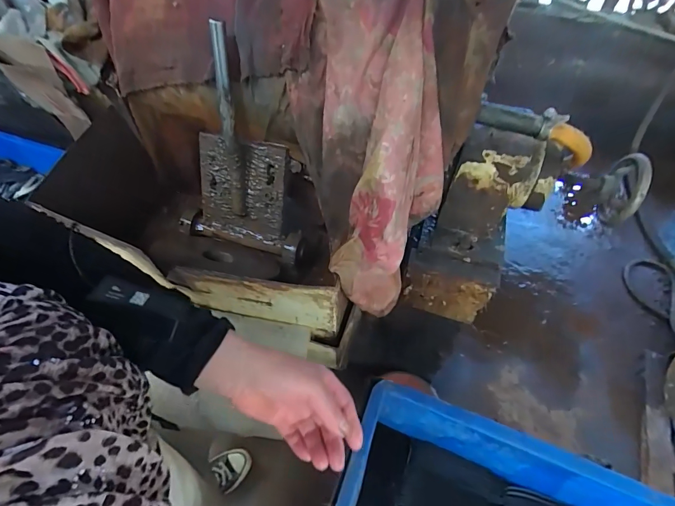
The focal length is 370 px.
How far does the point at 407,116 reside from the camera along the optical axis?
1.450 feet

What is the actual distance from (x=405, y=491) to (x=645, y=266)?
1.582 metres

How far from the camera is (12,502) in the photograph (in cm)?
14.9

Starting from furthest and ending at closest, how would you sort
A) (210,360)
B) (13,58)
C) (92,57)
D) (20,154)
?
(20,154) → (92,57) → (13,58) → (210,360)

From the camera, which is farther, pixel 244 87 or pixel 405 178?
pixel 244 87

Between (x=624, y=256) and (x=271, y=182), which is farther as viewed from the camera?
(x=624, y=256)

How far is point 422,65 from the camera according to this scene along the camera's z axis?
43.6 cm

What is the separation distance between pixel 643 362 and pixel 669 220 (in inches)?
31.83

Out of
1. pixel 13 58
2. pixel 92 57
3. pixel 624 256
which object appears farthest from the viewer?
pixel 624 256

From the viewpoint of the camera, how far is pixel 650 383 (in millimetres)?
1178

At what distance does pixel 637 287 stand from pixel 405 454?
1.424 metres

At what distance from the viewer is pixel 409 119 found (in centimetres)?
44.2

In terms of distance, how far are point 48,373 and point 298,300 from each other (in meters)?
0.285

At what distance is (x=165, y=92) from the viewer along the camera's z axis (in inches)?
21.93

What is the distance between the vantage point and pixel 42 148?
720 millimetres

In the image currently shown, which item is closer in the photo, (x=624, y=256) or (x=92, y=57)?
(x=92, y=57)

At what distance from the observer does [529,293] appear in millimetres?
1445

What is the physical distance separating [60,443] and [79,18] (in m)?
0.722

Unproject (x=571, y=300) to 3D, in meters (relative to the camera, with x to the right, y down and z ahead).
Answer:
(0.888, 0.179, 1.392)

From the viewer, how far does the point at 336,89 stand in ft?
1.584

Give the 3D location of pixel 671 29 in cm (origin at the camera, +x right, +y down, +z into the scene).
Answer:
(184.1, -123.1, 202.2)

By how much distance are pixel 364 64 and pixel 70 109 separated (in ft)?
1.613

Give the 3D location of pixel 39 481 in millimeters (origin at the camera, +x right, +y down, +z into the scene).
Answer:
(-131, 100, 161)
